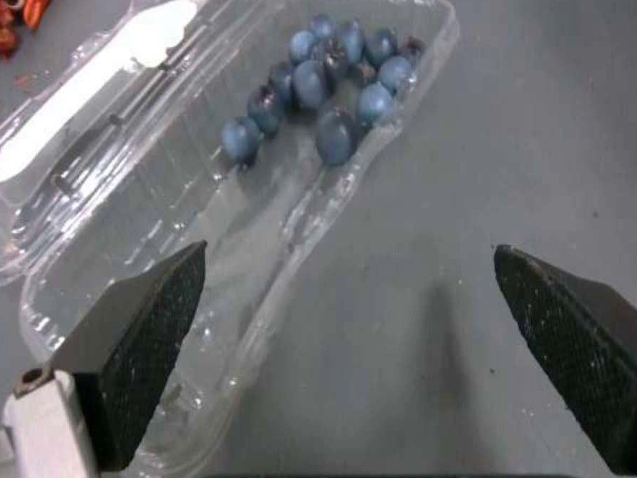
depth of the single takeout container at 275,157
Tell me briefly. Answer: Around 18.9 cm.
Depth reading at point 558,439? Answer in a sentence. Answer: I'd estimate 12.2 cm.
Camera-to-point 293,262 range? Tell me briefly. Answer: Approximately 16.0 cm.
How far from the single takeout container at 275,157 is point 190,150? Answer in a sentence. Answer: They're about 4.9 cm apart.
Point 74,378: less than 3.5 cm from camera? Return a boolean. Answer: false
Please give distance of point 74,378 from point 114,224. Tell me briefly. Answer: Around 12.6 cm, point to point.
How far is point 33,294 from where the picture was taken? Tell me briefly. Answer: Roughly 16.2 cm from the viewpoint.
Depth ordering question: point 525,263 in front of point 114,224 relative to the camera? Return a boolean. Answer: true
